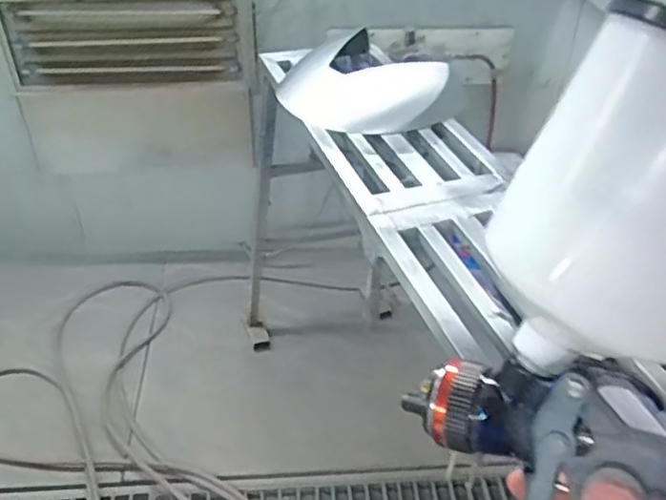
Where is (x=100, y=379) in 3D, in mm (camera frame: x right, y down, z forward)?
(-624, 347, 1786)

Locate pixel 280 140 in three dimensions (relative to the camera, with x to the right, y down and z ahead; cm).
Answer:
(-14.2, -29.3, 178.5)

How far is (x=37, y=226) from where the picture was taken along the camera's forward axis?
2.004m

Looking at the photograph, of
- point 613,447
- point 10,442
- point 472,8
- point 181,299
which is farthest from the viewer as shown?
point 181,299

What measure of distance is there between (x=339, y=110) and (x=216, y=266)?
109.4 cm

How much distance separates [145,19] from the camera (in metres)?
1.686

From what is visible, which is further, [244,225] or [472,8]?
[244,225]

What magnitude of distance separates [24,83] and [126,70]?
0.259m

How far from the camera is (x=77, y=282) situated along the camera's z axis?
2137mm

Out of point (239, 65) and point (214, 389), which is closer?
point (239, 65)

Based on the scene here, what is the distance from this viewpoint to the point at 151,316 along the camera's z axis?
6.599 ft

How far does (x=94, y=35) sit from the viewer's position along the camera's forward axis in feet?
5.517

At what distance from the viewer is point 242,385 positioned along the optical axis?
2040mm

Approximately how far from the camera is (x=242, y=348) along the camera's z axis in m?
2.058

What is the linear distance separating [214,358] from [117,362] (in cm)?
30.1

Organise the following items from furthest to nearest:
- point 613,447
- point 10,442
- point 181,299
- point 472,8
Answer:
point 181,299, point 472,8, point 10,442, point 613,447

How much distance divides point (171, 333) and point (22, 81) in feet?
2.681

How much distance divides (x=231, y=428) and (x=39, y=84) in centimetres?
110.2

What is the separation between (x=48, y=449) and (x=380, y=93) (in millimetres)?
1196

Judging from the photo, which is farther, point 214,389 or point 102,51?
point 214,389

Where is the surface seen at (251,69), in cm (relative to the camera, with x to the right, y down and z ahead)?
(-21.7, -48.2, 177.1)

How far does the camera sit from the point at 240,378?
6.706ft

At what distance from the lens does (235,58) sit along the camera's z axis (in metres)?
1.769
